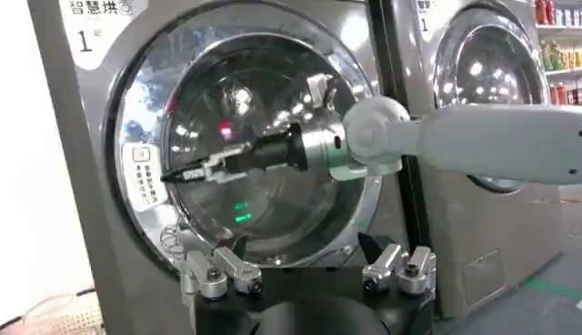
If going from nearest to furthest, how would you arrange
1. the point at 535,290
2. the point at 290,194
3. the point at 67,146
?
the point at 67,146, the point at 290,194, the point at 535,290

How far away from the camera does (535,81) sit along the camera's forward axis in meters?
1.005

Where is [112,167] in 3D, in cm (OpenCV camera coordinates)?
(-29.2, -0.7, 48.5)

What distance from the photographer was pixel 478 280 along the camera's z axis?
862 millimetres

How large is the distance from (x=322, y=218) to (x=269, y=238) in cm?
12.6

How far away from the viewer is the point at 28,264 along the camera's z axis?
98.8cm

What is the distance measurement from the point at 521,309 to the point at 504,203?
315 millimetres

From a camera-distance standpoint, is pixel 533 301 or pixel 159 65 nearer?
pixel 159 65

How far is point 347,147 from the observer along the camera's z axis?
41.3cm

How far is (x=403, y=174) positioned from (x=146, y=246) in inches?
24.78

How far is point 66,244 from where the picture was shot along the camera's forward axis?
1051 millimetres

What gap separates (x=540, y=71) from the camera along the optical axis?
1.006 meters

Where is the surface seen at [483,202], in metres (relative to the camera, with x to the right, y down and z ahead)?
(0.573, 0.093, 0.893)

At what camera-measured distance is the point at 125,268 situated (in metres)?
0.486

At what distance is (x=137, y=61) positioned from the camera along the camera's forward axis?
19.60 inches

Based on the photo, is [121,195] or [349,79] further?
[349,79]

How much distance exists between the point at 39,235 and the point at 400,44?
1.295 meters

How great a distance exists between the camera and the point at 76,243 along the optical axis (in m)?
1.068

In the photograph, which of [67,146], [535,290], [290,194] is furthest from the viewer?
[535,290]

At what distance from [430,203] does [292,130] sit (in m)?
0.544

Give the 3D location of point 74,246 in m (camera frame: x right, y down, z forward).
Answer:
(-0.778, 0.267, 1.063)

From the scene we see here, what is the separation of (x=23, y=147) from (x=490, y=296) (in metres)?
1.577

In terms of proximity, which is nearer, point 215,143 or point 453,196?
point 215,143
